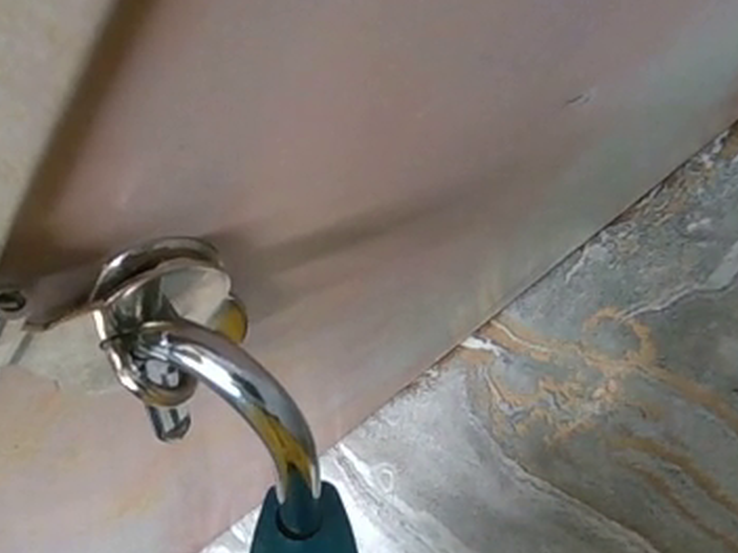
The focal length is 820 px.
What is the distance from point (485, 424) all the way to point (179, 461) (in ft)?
0.15

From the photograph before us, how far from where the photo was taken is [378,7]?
0.06 metres

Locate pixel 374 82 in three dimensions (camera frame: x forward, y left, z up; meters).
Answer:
(0.068, 0.000, 0.016)

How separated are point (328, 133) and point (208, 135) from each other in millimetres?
11

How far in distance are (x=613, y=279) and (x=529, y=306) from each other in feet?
0.04

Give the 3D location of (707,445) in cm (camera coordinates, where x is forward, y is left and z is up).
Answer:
(9.2, -3.7, -1.9)

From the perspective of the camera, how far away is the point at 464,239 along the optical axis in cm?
9.6

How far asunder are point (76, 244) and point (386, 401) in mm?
71

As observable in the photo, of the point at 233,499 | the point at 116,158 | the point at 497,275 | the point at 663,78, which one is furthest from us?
the point at 233,499

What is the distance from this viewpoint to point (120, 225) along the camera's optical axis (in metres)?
0.07

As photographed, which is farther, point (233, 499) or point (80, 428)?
point (233, 499)

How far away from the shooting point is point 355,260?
0.09 metres

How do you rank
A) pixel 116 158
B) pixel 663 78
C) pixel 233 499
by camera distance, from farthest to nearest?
pixel 233 499
pixel 663 78
pixel 116 158

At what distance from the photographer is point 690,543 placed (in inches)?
3.65

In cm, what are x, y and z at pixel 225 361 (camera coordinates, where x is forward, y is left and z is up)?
(7.2, 1.3, -0.8)

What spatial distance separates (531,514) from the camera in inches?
4.27

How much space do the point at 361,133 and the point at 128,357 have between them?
0.03 m

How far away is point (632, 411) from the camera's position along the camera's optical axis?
99mm

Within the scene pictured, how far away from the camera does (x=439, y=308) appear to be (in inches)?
4.28

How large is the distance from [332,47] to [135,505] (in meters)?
0.10

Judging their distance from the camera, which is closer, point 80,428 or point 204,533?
point 80,428

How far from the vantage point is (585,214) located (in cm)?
10.1

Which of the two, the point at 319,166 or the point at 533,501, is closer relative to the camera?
the point at 319,166
